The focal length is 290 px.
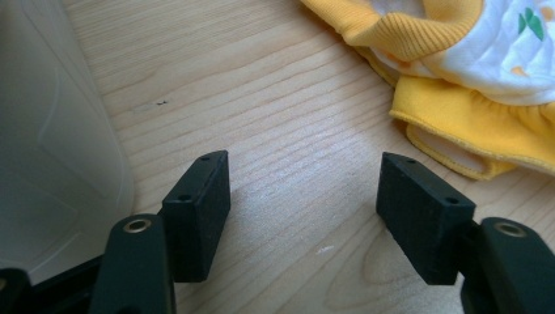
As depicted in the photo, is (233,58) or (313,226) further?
(233,58)

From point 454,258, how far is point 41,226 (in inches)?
3.96

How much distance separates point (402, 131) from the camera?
0.126 meters

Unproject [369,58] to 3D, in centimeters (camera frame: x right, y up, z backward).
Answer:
(4.7, 5.1, -14.4)

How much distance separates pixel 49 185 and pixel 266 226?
0.066 meters

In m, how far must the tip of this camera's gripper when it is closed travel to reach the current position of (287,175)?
0.006

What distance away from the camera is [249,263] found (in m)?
0.098

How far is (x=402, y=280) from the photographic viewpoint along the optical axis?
0.316 ft

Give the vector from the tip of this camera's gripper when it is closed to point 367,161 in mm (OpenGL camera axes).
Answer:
(28, 6, -5)

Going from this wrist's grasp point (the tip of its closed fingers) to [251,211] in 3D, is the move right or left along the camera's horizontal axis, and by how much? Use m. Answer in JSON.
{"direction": "left", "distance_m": 0.019}

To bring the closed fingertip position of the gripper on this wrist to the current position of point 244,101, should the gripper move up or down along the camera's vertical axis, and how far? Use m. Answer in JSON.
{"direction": "up", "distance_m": 0.034}

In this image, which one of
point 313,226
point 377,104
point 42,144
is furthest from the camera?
point 377,104

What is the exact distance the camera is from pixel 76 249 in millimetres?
74

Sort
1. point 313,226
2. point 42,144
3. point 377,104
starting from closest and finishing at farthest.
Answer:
point 42,144, point 313,226, point 377,104

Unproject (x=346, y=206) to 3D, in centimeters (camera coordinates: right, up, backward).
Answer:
(2.6, -1.9, -10.9)

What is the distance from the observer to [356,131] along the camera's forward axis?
0.126 m

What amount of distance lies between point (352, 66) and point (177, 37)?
0.097 m

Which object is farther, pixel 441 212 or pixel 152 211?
pixel 152 211

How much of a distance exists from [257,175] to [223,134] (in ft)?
0.084

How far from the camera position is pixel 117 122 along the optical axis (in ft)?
0.416

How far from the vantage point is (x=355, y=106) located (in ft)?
0.437

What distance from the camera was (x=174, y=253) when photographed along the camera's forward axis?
68 millimetres

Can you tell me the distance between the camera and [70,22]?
0.519ft

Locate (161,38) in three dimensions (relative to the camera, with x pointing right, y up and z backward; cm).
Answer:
(-6.4, 6.5, -15.6)

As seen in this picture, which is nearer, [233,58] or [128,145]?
[128,145]

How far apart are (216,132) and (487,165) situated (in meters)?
0.109

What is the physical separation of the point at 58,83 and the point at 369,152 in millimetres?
107
